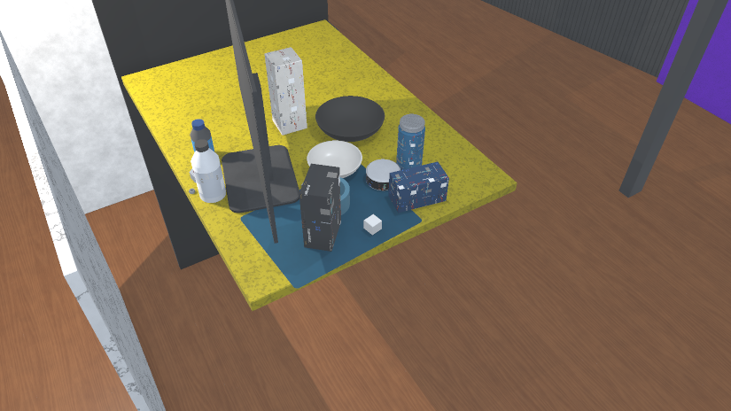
The distance from the camera to the spot at pixel 70,84 comes out to 2.3 metres.
The bowl located at 337,156 sits 1.5 metres from the camera.
The z-distance from the camera to the spot at pixel 424,182 is 1.3 metres.
In this photo, of the box located at 418,187 and the spot at pixel 237,101, the more distant one is the spot at pixel 237,101.
Relative to the camera, the spot at pixel 696,329 is deeper than the spot at pixel 409,115 by 0.8 metres.
